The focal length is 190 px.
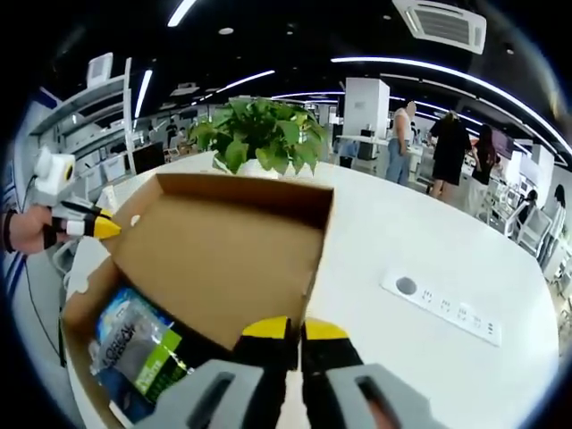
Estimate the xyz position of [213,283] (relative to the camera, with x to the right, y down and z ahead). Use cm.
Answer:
(-7.5, 5.1, 16.0)

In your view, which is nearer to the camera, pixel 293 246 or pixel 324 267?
pixel 293 246

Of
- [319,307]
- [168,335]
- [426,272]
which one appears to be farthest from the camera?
[426,272]

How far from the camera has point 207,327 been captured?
129mm

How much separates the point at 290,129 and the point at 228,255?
0.320m

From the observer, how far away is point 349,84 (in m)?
4.015

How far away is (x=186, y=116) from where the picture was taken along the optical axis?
4462mm

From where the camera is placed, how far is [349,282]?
11.33 inches

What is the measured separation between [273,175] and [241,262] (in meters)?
0.395

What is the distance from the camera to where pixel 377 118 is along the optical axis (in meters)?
4.100

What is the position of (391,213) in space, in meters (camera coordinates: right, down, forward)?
(0.285, -0.048, 0.497)

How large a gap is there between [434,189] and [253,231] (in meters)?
2.639

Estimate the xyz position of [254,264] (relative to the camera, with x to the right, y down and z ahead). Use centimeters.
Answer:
(-3.8, 3.3, 17.5)

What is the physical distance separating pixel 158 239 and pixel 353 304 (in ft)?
0.940

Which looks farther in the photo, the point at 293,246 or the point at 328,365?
the point at 293,246

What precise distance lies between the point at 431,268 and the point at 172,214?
0.473 metres

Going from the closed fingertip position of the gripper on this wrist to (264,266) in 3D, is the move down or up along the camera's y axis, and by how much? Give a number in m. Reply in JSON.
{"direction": "up", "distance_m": 0.020}

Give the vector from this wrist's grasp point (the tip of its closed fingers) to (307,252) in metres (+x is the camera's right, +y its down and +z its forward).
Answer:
(0.003, -0.033, 0.056)

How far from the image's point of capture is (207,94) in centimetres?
446.1

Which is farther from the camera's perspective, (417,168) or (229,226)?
(417,168)

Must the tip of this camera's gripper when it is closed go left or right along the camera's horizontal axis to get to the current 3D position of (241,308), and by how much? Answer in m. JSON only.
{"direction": "left", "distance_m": 0.055}

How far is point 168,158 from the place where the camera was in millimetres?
3675

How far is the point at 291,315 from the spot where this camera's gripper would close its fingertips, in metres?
0.022

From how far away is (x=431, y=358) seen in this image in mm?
157

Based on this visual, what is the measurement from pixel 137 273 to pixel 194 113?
21.492ft

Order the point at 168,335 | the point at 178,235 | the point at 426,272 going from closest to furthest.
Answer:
the point at 168,335, the point at 178,235, the point at 426,272

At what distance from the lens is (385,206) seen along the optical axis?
0.534 meters
